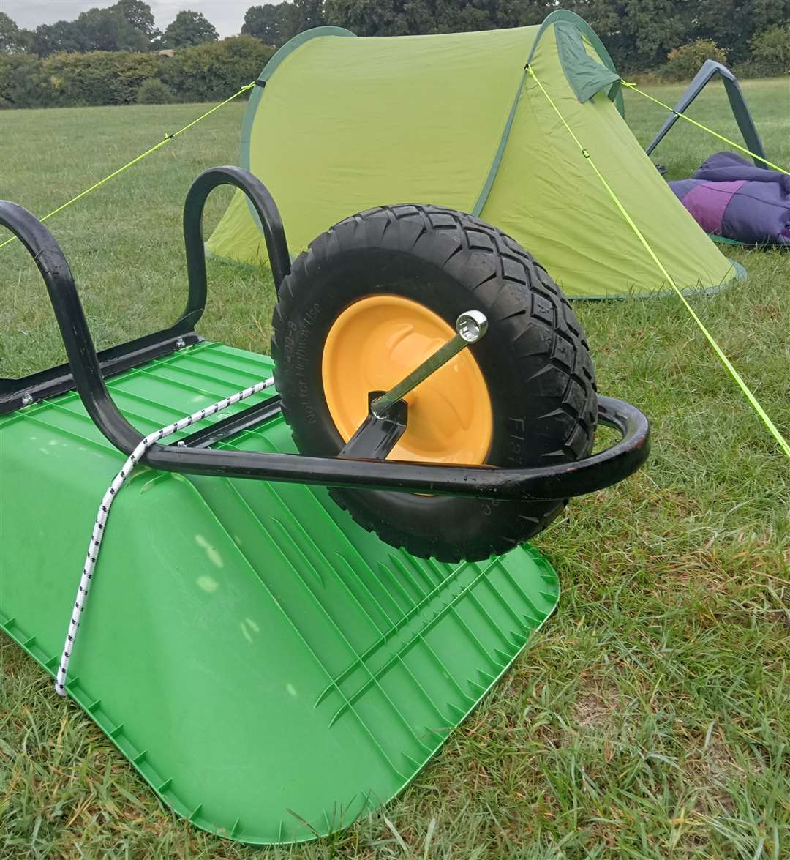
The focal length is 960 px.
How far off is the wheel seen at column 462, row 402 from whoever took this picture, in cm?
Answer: 121.0 cm
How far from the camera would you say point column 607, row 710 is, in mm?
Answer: 1400 mm
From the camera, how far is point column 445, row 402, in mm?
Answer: 1223 mm
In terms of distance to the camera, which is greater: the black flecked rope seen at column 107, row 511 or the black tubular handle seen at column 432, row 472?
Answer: the black flecked rope
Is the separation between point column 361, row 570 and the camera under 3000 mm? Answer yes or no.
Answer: yes
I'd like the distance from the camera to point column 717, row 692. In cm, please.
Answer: 140.0 cm
